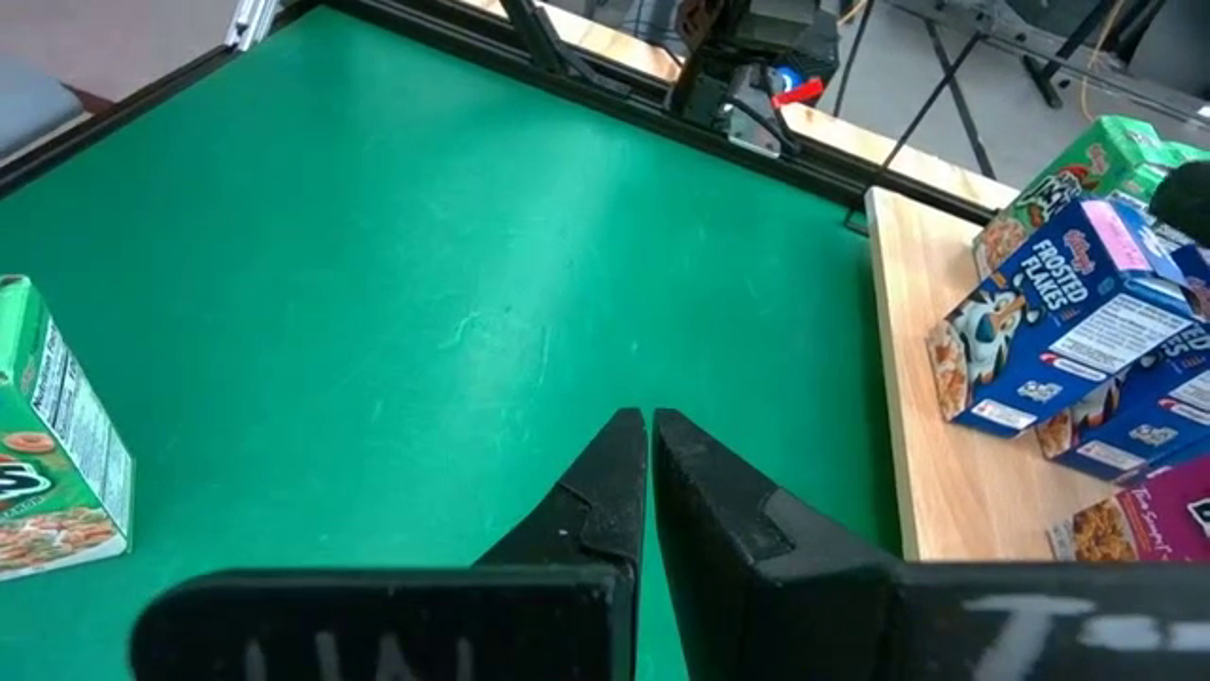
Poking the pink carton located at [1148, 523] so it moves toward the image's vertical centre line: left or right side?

right

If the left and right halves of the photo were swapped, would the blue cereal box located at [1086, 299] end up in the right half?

no

